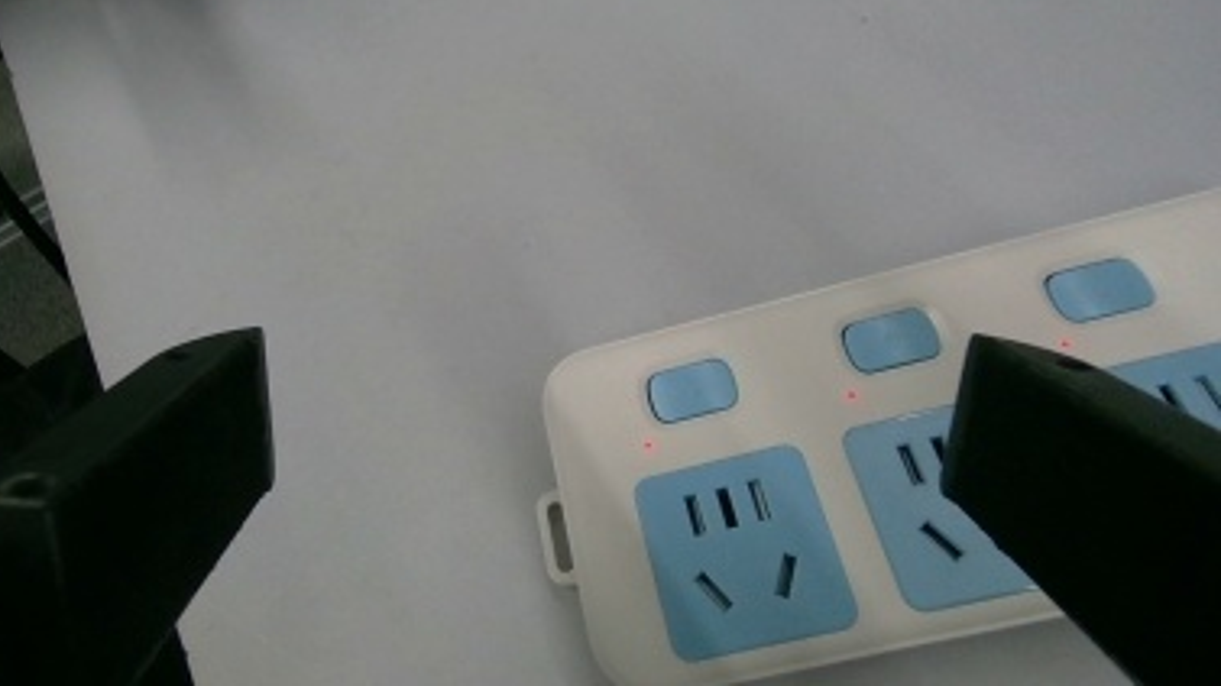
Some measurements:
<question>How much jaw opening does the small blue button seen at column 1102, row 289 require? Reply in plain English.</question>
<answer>The estimated width of the small blue button seen at column 1102, row 289 is 1.1 centimeters.</answer>
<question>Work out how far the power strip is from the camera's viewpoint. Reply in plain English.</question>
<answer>Relative to the camera, the power strip sits at a depth of 13.3 centimeters.</answer>
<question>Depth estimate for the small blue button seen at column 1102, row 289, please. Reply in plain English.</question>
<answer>From the lens, the small blue button seen at column 1102, row 289 is about 14.1 centimeters away.</answer>
